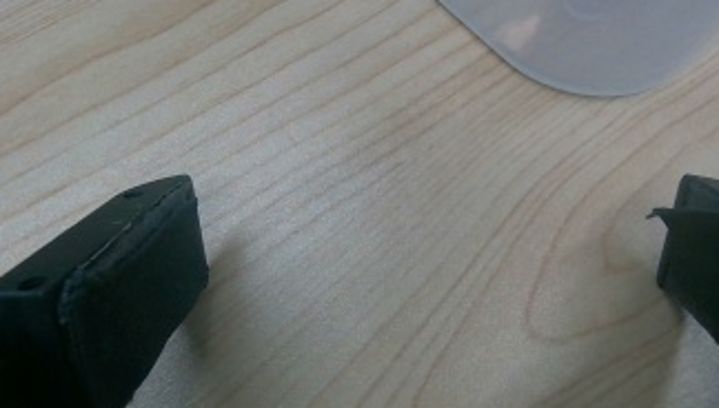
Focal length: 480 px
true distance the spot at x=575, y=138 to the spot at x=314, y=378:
7.8 cm.
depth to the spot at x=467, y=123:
11.1 cm.
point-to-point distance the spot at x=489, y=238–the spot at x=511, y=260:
0.6 cm.
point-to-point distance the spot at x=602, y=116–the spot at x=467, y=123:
3.2 cm.
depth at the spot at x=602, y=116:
11.0 cm.
